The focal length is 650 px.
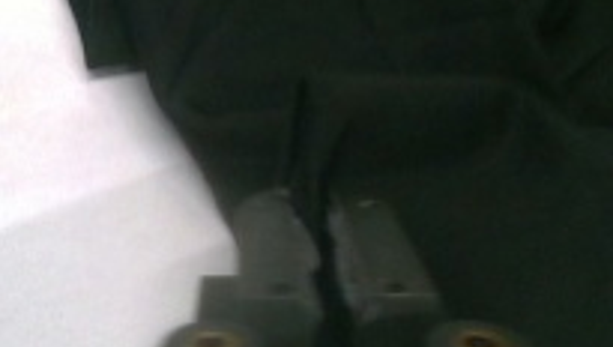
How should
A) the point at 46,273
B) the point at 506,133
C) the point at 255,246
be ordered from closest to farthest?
the point at 255,246, the point at 46,273, the point at 506,133

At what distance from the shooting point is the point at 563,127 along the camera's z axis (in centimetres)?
17.6

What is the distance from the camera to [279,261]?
0.087 m

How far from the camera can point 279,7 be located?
6.23 inches

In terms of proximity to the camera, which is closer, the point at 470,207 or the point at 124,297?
the point at 124,297

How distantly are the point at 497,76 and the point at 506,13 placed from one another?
0.074 feet

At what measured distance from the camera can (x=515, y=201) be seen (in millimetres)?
153

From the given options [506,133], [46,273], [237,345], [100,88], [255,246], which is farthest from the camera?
[506,133]

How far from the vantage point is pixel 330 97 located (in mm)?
144

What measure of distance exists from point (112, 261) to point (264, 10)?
71 mm

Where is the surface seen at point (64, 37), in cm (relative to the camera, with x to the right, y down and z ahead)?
(-5.4, -3.0, 14.1)

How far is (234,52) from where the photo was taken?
0.145m

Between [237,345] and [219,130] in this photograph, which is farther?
[219,130]

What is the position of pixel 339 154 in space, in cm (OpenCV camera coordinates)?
(0.7, -0.4, 13.7)

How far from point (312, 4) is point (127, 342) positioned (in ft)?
0.306

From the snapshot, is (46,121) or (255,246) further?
(46,121)

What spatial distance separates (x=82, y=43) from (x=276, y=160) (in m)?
0.051

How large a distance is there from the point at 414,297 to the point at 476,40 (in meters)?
0.118

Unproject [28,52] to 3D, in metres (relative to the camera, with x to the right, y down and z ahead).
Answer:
(-0.060, -0.026, 0.135)

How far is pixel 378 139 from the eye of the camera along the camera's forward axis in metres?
0.145

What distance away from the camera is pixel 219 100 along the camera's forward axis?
136 millimetres

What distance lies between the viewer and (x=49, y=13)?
142 millimetres

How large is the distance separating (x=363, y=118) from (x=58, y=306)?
2.92 inches
